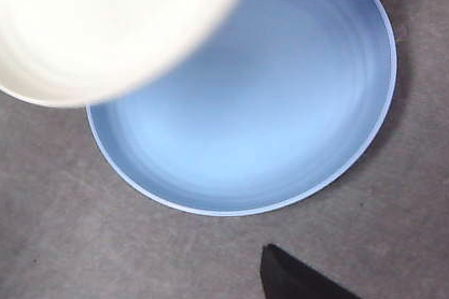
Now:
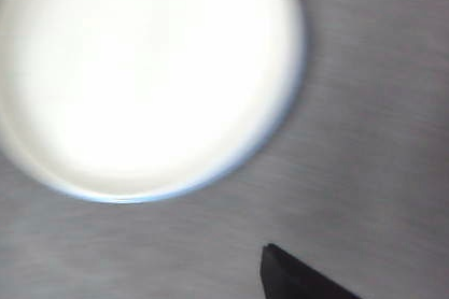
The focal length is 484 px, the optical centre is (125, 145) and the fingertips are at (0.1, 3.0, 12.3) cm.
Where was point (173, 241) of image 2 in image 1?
[242, 260]
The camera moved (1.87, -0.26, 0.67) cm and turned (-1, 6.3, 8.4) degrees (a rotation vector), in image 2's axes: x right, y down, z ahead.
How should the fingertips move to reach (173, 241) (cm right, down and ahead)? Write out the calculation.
In image 1: (242, 260)
Lens distortion: small
With the camera's turn undone = (242, 260) rotated by (1, -6.3, -8.4) degrees = (201, 235)
Parallax in x = 201 - 173 = 28 px
Pixels from centre = 201 - 125 = 76 px
Depth = (focal length * move right - pixels from centre * move ahead) / parallax = (484 * 1.87 - 76 * 0.67) / 28 = (905.08 - 50.92) / 28 = 854.16 / 28 = 30.5 cm
Right of the camera = (x - centre x) * depth / focal length = (173 - 125) * 30.5 / 484 = 3.0 cm
Down from the camera = (y - centre y) * depth / focal length = (241 - 145) * 30.5 / 484 = 6.0 cm
From the fingertips = (right, down, depth) - fingertips = (3.0, 6.0, 30.5) - (0.1, 3.0, 12.3) = (2.9, 3.0, 18.2) cm
Would the fingertips close on that exact spot? no
